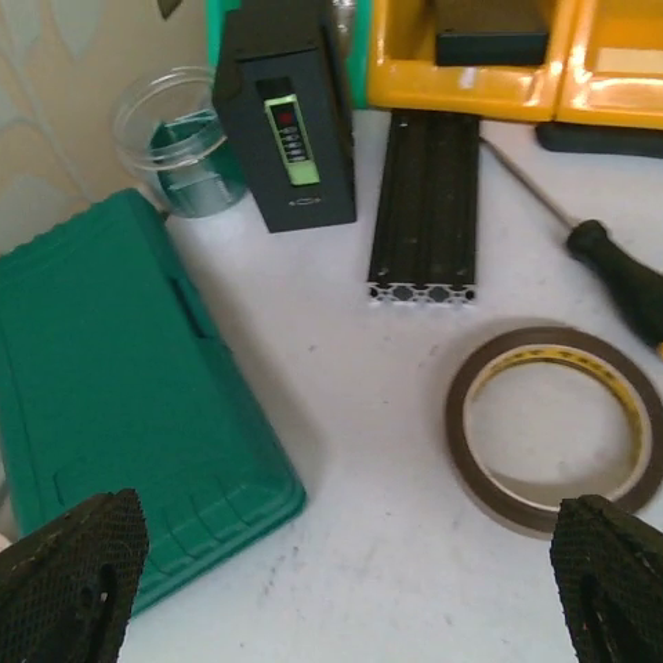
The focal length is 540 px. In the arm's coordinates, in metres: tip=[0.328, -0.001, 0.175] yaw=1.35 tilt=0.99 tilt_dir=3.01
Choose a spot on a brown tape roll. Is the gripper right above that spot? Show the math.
Brown tape roll: at (564, 346)
Spot straight below the gripper: (412, 605)
Gap right in the image ≈ 0.081 m
Gap up in the image ≈ 0.109 m
Image right, in the arm's axes = (cos(yaw), sin(yaw)) = (cos(1.35), sin(1.35)) = (0.219, 0.976)
Image up, in the arm's axes = (-sin(yaw), cos(yaw)) = (-0.976, 0.219)
Move = gap right × image right + gap up × image up = 0.081 × (0.219, 0.976) + 0.109 × (-0.976, 0.219) = (-0.089, 0.103) m
New position = tip + move = (0.328, -0.001) + (-0.089, 0.103) = (0.239, 0.102) m
Length of the move = √((-0.089)² + 0.103²) = 0.136 m
Lined up (within 0.02 m)? 0.136 ≥ 0.02, so no
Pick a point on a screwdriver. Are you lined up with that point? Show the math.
Screwdriver: at (659, 310)
Spot straight below the gripper: (412, 605)
Gap right in the image ≈ 0.126 m
Gap up in the image ≈ 0.122 m
Image right, in the arm's axes = (cos(yaw), sin(yaw)) = (cos(1.35), sin(1.35)) = (0.219, 0.976)
Image up, in the arm's axes = (-sin(yaw), cos(yaw)) = (-0.976, 0.219)
Move = gap right × image right + gap up × image up = 0.126 × (0.219, 0.976) + 0.122 × (-0.976, 0.219) = (-0.091, 0.150) m
New position = tip + move = (0.328, -0.001) + (-0.091, 0.150) = (0.237, 0.149) m
Length of the move = √((-0.091)² + 0.150²) = 0.175 m
Lined up (within 0.02 m)? 0.175 ≥ 0.02, so no
